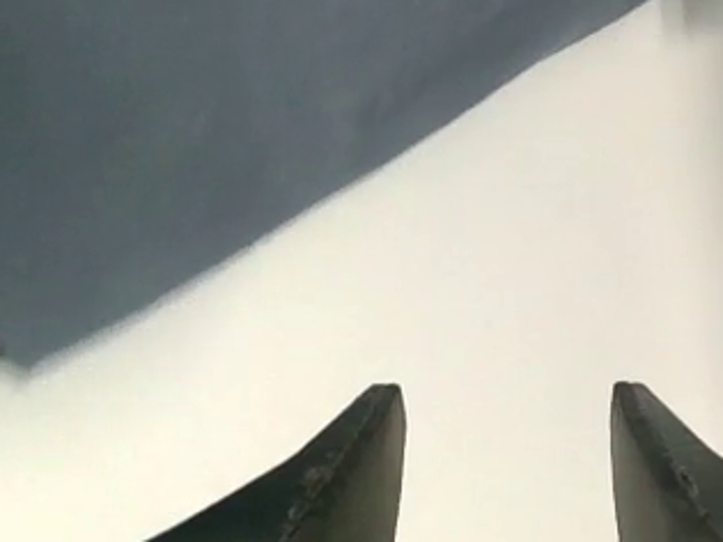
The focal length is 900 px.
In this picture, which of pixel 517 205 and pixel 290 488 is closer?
pixel 290 488

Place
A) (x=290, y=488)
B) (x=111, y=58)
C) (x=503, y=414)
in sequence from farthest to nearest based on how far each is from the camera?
(x=503, y=414) → (x=111, y=58) → (x=290, y=488)

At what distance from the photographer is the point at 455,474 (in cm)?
31.0

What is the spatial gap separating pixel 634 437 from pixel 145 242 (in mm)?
149

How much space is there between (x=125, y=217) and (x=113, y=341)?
3.3 centimetres

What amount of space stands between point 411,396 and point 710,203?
15.7 cm

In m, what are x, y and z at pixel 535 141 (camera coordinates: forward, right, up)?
(0.298, 0.059, 0.044)

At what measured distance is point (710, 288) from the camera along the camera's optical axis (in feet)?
1.202

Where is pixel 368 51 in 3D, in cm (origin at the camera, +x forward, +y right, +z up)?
(24.9, 0.3, 6.0)

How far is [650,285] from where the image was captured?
1.130 feet

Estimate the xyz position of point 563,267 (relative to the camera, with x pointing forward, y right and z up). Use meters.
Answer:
(0.317, 0.073, 0.002)

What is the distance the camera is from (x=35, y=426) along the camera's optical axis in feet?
0.770

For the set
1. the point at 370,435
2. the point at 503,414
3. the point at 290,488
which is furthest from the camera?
the point at 503,414

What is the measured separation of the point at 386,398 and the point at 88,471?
13.4 cm

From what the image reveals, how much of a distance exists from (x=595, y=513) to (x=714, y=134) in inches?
6.41

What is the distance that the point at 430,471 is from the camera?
30.3 centimetres

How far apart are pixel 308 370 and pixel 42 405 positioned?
72 mm

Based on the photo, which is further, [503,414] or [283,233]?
[503,414]

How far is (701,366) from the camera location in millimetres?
374

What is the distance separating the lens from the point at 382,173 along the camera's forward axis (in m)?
0.269

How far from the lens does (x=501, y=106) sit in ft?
0.941

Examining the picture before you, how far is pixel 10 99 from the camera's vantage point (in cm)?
21.2

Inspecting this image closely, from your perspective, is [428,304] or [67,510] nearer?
[67,510]
